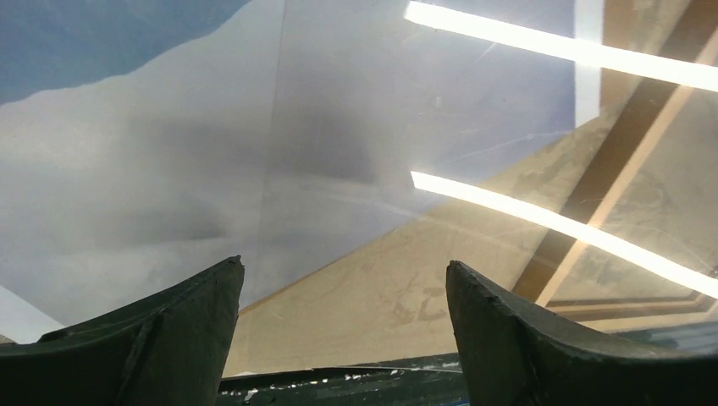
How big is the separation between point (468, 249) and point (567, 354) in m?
0.18

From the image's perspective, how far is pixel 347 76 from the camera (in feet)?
0.48

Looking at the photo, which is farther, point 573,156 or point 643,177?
point 643,177

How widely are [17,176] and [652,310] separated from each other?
1.796ft

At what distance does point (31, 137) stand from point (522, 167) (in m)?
0.23

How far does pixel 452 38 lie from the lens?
0.508 ft

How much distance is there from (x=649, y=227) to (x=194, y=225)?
0.35m

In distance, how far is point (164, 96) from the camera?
12.7cm

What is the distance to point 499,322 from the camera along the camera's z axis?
9.2 cm

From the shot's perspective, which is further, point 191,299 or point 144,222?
point 144,222

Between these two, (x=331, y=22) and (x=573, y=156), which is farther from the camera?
(x=573, y=156)

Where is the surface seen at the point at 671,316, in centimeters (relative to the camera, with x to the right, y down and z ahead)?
(38.1, 13.7, 44.6)

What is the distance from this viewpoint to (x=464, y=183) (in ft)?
0.66

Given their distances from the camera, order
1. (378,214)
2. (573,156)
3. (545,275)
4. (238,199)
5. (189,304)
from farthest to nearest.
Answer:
(545,275) → (573,156) → (378,214) → (238,199) → (189,304)

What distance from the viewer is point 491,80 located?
174 millimetres

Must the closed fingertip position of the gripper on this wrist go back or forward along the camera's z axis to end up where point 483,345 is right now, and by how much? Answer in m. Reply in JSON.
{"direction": "back", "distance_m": 0.045}

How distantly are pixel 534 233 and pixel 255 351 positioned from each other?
19.8 cm

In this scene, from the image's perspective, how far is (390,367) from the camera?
279 mm

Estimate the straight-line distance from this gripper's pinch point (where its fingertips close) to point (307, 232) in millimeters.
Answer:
37

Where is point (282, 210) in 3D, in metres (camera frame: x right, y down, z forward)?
(-0.038, 0.002, 0.166)

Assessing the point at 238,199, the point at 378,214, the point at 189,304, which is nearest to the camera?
the point at 189,304

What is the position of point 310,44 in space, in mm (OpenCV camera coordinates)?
(-20, -61, 135)

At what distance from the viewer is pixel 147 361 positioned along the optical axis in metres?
0.08

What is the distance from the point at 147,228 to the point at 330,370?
0.537 feet

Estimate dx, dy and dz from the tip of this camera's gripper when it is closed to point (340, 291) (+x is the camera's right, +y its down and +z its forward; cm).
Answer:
(-0.6, 2.5, 6.4)

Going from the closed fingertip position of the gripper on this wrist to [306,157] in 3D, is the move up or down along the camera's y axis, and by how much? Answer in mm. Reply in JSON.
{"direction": "up", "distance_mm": 45}

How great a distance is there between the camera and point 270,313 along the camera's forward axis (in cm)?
20.1
